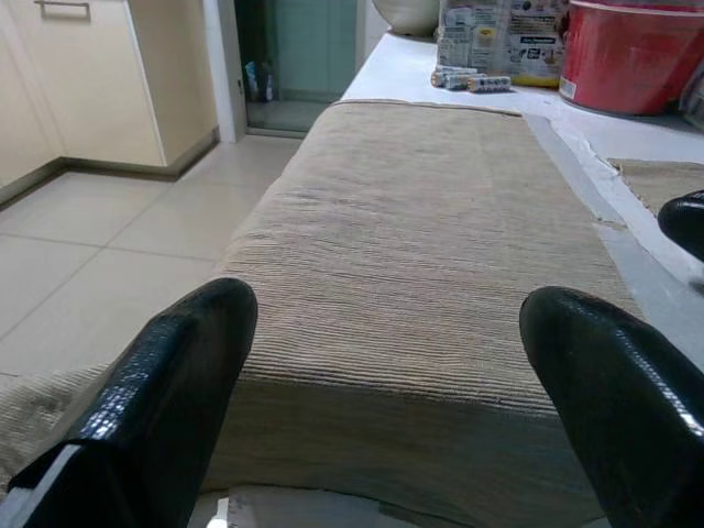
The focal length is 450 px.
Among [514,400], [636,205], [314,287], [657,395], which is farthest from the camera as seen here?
[636,205]

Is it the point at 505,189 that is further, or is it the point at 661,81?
the point at 661,81

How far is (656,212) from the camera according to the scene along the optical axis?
252mm

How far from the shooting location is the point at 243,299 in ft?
0.332

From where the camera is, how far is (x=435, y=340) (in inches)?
6.32

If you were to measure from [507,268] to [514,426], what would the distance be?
0.250ft

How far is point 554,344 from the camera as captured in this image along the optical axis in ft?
0.295

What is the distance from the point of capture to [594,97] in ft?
1.339

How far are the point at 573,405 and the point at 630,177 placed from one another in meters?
0.265

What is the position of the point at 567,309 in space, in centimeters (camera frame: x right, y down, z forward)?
(4.1, 0.9, 8.6)

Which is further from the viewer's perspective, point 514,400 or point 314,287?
point 314,287

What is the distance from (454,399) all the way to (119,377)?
4.24 inches

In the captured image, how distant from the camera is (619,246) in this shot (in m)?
0.219

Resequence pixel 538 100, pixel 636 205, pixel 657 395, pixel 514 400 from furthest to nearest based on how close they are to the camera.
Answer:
1. pixel 538 100
2. pixel 636 205
3. pixel 514 400
4. pixel 657 395

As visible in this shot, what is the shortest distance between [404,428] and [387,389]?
0.060 ft

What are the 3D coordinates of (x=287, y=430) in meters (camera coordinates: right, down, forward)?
(-0.025, 0.061, 0.161)

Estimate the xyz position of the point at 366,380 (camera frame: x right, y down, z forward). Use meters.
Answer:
(0.003, 0.039, 0.145)

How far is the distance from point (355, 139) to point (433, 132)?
0.066 m

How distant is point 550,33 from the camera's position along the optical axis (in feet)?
1.467

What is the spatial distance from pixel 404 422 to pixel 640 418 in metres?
0.094

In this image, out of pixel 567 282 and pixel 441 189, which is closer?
pixel 567 282

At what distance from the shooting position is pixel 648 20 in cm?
35.5

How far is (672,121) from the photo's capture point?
1.303 ft
